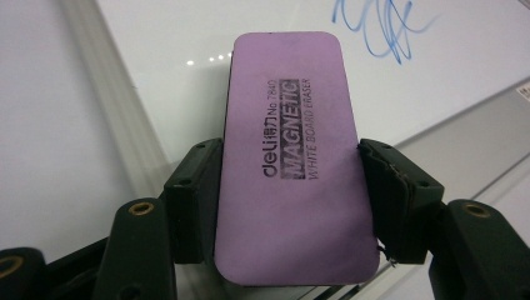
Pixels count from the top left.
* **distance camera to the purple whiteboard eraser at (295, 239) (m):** 0.08
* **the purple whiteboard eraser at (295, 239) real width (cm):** 5
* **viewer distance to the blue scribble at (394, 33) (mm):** 221
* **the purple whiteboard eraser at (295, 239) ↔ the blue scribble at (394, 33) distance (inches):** 8
